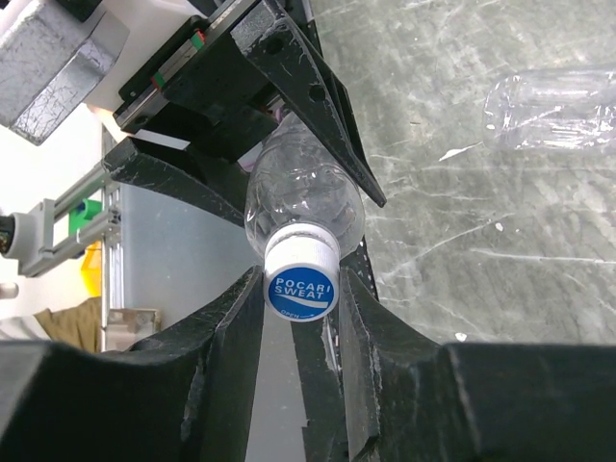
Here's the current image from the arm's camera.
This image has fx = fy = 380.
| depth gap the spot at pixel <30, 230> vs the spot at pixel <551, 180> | 541 millimetres |
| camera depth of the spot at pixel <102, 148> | 842 millimetres |
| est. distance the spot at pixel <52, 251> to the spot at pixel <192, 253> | 479 millimetres |
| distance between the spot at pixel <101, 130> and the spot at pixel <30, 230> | 283 millimetres |
